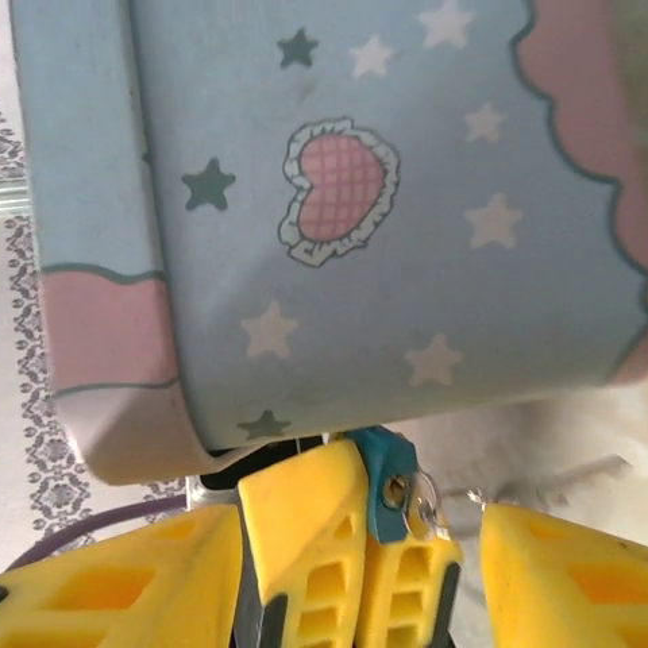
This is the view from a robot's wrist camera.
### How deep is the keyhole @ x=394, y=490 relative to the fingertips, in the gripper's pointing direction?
28 mm

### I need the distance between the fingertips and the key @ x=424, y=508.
40 mm

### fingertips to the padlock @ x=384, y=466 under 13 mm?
Nope

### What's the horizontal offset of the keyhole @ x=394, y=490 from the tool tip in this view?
Right: 8 mm

